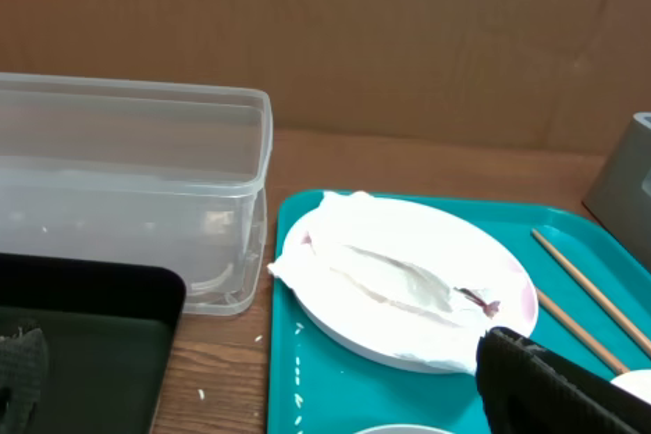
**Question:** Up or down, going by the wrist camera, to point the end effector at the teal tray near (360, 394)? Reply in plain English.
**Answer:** Move the hand down.

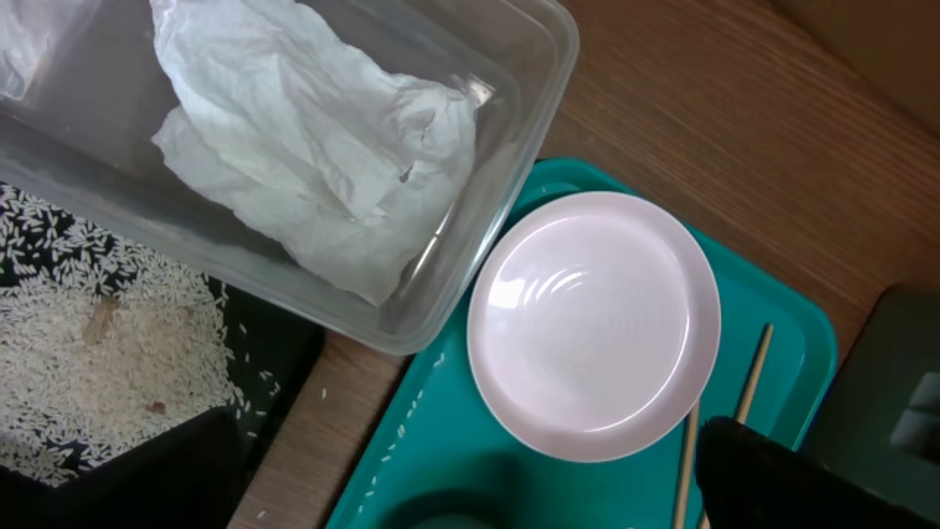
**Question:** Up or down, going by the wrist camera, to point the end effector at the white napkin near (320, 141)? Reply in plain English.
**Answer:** Move the hand up.

